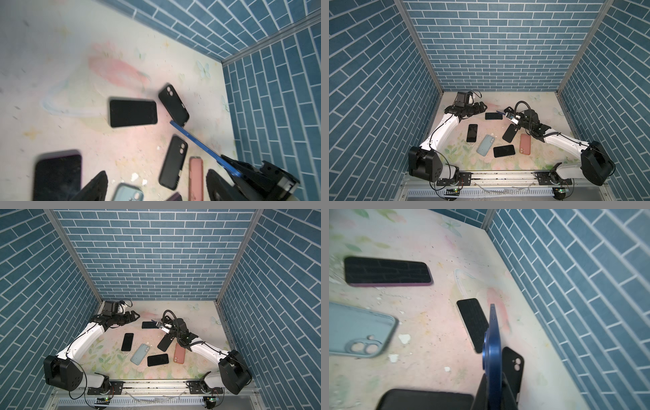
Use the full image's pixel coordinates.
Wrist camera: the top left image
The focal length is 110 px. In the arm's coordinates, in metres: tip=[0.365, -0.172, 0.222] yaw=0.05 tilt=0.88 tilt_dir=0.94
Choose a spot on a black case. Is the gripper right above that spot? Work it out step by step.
Black case: at (174, 104)
Going straight down, the gripper lands at: (98, 147)
Offset right in the image: about 0.240 m
Offset up in the image: about 0.125 m
Image right, in the arm's axes = (cos(yaw), sin(yaw)) = (cos(0.05), sin(0.05)) = (0.999, 0.050)
Image up, in the arm's axes = (-sin(yaw), cos(yaw)) = (-0.050, 0.999)
Move = offset right * image right + offset up * image up = 0.240 * (0.999, 0.050) + 0.125 * (-0.050, 0.999) = (0.234, 0.137) m
Target = tip + move = (0.365, -0.172) + (0.234, 0.137) = (0.599, -0.035) m
Distance to move = sqrt(0.234^2 + 0.137^2) = 0.271 m
Lined up (within 0.02 m)? 0.271 >= 0.02, so no
